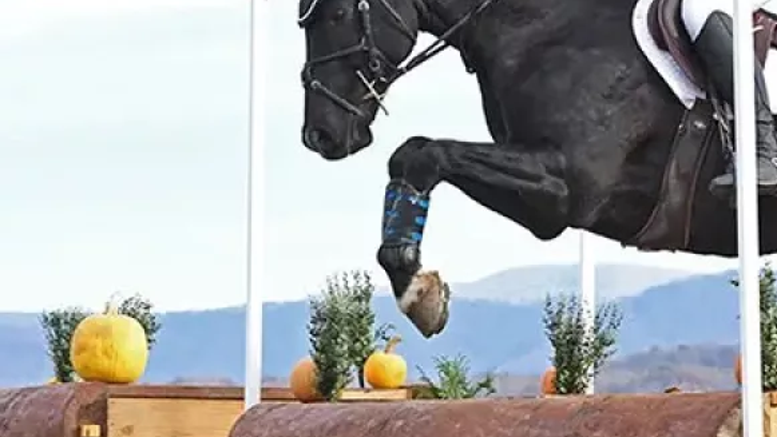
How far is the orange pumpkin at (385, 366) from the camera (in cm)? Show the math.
Edges: (393, 336), (393, 390)
True size ≈ 13.2 cm
Apparent size = 390 − 336 = 54 px
Focal length ≈ 4450 px
Distance = focal length × true size ÷ apparent size = 4450 × 13.2 ÷ 54 = 1087.8 cm
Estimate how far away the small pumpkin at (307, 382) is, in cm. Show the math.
Edges: (305, 356), (305, 402)
True size ≈ 11.1 cm
Apparent size = 402 − 356 = 46 px
Distance = focal length × true size ÷ apparent size = 4450 × 11.1 ÷ 46 = 1073.8 cm
